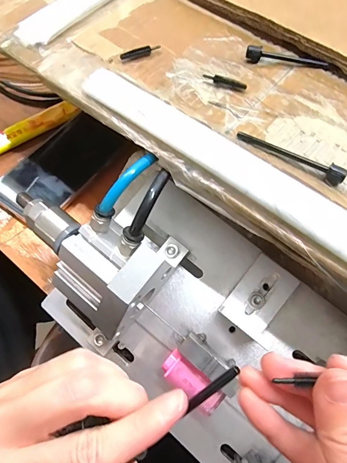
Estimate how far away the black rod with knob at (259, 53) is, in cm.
26.3
